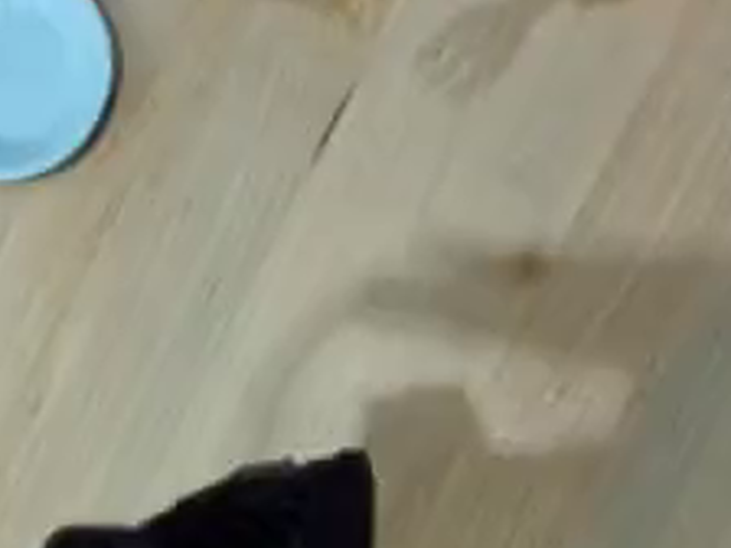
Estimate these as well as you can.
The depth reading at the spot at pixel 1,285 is 438 mm.
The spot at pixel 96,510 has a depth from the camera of 420 mm.
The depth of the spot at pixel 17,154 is 434 mm.
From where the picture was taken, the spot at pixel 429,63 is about 421 mm away.
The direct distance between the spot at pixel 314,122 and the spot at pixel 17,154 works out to 108 mm.
